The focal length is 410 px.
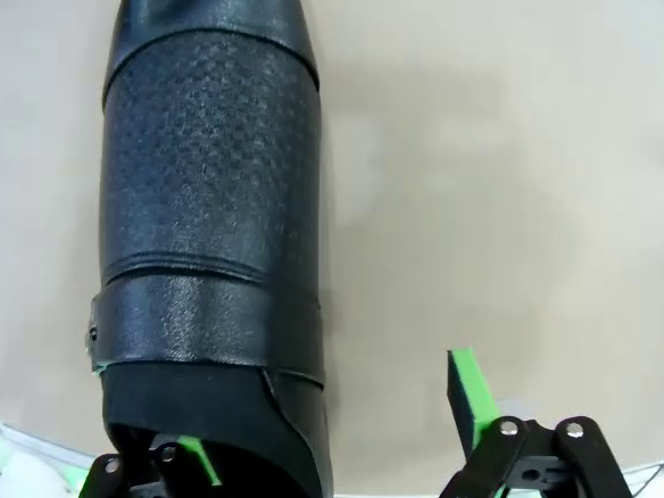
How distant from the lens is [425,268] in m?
0.178

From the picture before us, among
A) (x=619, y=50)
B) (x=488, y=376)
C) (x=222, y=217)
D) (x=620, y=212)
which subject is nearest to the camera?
(x=222, y=217)

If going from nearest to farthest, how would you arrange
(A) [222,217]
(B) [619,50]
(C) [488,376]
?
1. (A) [222,217]
2. (B) [619,50]
3. (C) [488,376]

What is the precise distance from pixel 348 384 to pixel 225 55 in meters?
0.157

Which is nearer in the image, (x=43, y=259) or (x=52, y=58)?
(x=52, y=58)

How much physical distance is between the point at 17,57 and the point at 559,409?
35.4 centimetres

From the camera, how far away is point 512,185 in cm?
16.5

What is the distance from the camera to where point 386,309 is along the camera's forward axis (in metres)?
0.184

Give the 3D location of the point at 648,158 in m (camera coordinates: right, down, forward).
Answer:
(0.155, -0.045, 0.157)

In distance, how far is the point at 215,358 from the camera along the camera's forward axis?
0.321ft

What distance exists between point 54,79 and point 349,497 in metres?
0.286

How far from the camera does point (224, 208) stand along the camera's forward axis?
107 mm

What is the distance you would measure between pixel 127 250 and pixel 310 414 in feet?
0.226

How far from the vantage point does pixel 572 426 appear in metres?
0.088

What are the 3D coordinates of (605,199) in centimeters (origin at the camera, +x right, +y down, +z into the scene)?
(12.9, -2.4, 16.4)

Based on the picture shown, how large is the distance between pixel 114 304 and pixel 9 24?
18.2 centimetres

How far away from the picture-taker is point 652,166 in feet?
0.516

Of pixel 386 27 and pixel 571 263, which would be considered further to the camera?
pixel 571 263

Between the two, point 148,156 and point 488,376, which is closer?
point 148,156

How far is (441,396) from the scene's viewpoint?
19.7 centimetres

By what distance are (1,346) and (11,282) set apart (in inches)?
2.20

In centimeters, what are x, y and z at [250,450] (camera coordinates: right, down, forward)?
(-2.1, 5.1, 9.5)

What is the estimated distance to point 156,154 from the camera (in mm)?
108
